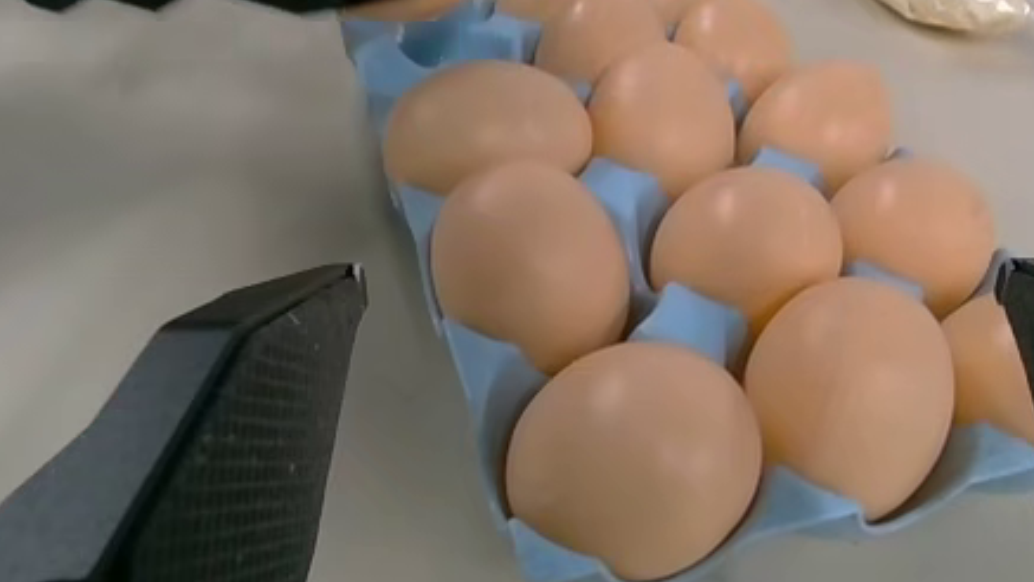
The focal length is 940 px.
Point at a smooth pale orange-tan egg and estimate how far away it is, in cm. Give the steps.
Location: (635, 455)
Opposite edges: (534, 398), (744, 513)
Apparent size = sqrt((744 - 534)**2 + (513 - 398)**2) = 239 px
Real size ~ 4.0 cm
Depth = focal length * real size / apparent size = 940 * 4.0 / 239 = 15.7 cm
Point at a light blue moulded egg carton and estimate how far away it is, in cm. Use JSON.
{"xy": [983, 460], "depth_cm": 17.4}
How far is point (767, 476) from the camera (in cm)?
16.1
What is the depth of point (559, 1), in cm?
29.9
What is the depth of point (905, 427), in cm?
17.0
